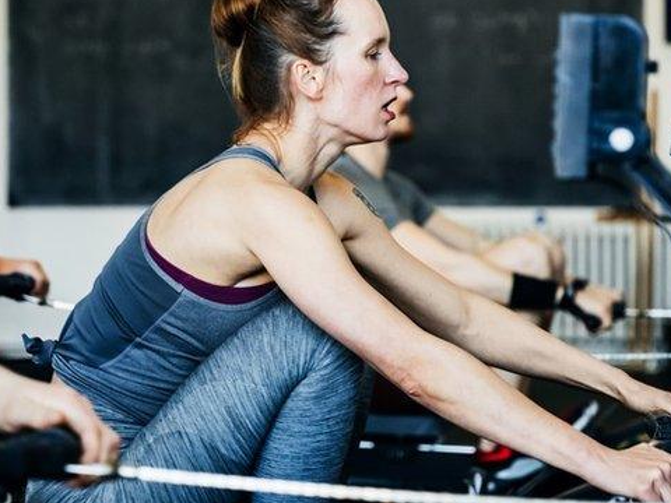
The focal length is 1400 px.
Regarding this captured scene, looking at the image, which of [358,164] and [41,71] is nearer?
[358,164]

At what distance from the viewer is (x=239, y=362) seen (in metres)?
1.78

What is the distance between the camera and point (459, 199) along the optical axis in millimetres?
6752

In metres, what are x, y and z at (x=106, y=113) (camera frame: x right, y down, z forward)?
(-1.14, -0.68, 6.93)

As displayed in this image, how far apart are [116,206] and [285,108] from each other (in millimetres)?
5069

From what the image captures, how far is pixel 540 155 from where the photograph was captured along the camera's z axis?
6718mm

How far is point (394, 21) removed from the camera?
6.80 m

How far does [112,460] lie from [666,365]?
5.60 metres

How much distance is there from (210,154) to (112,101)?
56 cm

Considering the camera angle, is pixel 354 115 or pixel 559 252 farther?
pixel 559 252

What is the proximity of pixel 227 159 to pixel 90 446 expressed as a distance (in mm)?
686

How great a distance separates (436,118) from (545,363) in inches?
188

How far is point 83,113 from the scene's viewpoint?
273 inches

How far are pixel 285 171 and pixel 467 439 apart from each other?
8.15ft

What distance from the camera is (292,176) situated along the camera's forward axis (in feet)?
6.60

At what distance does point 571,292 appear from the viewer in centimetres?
299

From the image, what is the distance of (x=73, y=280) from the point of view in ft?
23.2

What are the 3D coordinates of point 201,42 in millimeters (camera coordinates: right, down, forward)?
(-659, -1032, 6885)

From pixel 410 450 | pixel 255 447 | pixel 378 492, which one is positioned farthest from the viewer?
pixel 410 450

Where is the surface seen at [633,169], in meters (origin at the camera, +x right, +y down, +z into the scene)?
(0.26, -0.07, 1.25)

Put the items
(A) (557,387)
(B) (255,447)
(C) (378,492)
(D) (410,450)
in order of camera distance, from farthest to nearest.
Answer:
1. (A) (557,387)
2. (D) (410,450)
3. (B) (255,447)
4. (C) (378,492)

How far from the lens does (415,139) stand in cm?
676

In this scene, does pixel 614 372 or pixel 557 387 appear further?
pixel 557 387
